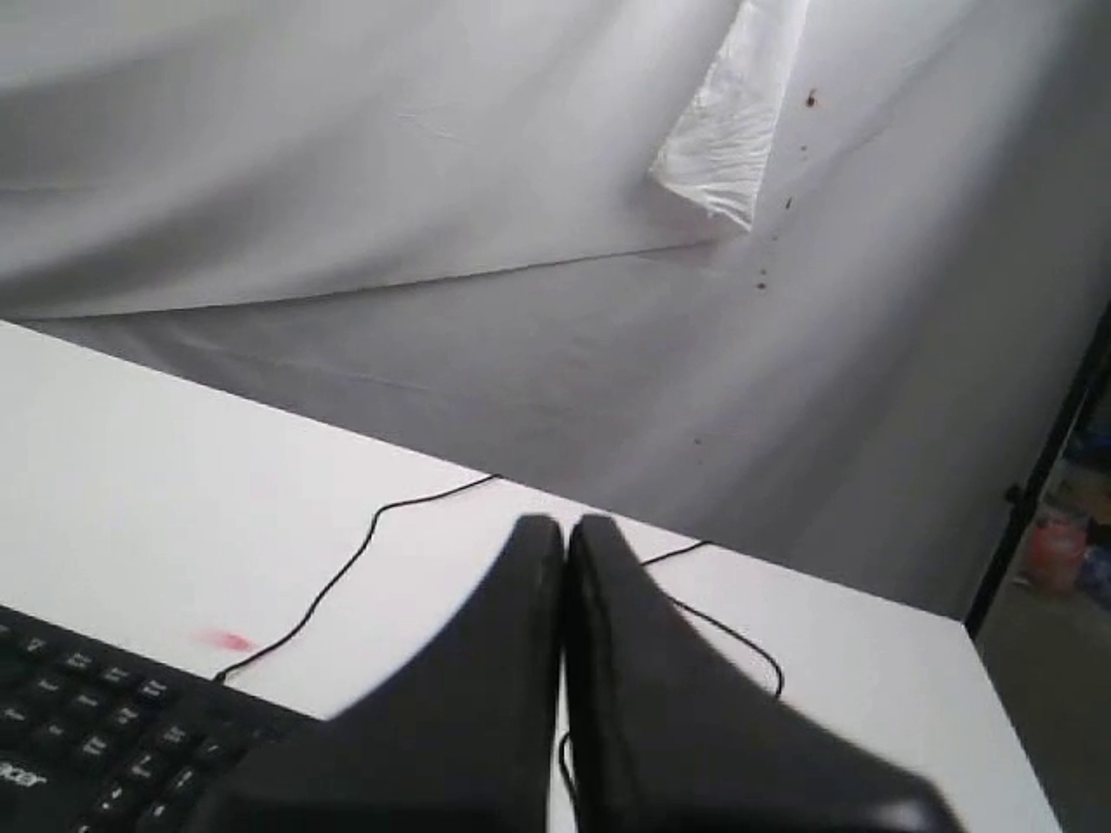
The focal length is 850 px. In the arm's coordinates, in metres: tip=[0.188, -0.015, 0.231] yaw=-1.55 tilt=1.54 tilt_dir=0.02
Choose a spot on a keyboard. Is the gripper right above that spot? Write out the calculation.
Keyboard: at (117, 738)
Where the gripper would land: below the picture
Gap right in the picture ≈ -0.127 m
Gap up in the picture ≈ 0.181 m
Picture right, in the arm's axes = (cos(yaw), sin(yaw)) = (cos(-1.55), sin(-1.55)) = (0.021, -1.000)
Picture up, in the arm's axes = (-sin(yaw), cos(yaw)) = (1.000, 0.021)
Move = gap right × picture right + gap up × picture up = -0.127 × (0.021, -1.000) + 0.181 × (1.000, 0.021) = (0.178, 0.131) m
Goal = tip + move = (0.188, -0.015) + (0.178, 0.131) = (0.366, 0.116) m
Distance to move = √(0.178² + 0.131²) = 0.221 m
Lined up (within 0.02 m)? 0.221 ≥ 0.02, so no
